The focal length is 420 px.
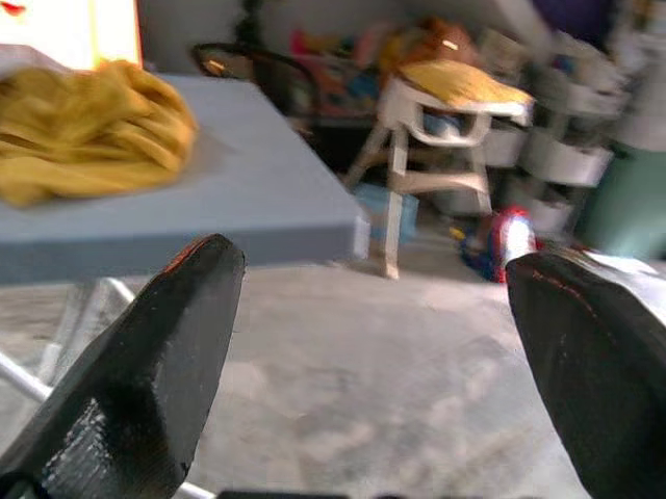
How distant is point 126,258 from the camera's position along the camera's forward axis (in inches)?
13.93

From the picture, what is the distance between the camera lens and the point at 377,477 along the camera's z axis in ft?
3.010

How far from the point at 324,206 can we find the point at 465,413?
90.5cm

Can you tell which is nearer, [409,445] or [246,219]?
[246,219]

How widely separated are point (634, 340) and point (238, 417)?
106.0 centimetres

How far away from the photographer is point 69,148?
0.393m

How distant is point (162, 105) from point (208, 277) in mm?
424

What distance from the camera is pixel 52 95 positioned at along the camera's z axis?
41.5cm

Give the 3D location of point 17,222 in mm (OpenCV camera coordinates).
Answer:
(-243, -17, 328)

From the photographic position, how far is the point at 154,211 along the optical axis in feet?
1.210

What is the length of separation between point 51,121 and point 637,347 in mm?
480

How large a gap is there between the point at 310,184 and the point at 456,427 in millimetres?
862

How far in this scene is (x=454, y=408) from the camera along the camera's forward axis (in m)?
1.113

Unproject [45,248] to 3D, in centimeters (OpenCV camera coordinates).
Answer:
(-22.3, 0.3, 33.0)

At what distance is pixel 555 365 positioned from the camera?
8.0cm

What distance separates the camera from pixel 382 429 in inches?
40.48

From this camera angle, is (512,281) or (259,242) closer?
(512,281)

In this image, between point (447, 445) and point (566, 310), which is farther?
point (447, 445)

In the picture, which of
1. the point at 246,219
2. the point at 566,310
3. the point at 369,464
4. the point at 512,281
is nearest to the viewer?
the point at 566,310

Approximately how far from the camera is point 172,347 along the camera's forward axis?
0.062 metres

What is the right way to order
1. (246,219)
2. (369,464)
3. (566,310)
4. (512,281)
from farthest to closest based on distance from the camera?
(369,464), (246,219), (512,281), (566,310)

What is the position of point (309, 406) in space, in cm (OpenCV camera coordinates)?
(-5.3, 40.7, 106.2)

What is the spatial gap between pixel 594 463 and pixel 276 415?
104.5cm
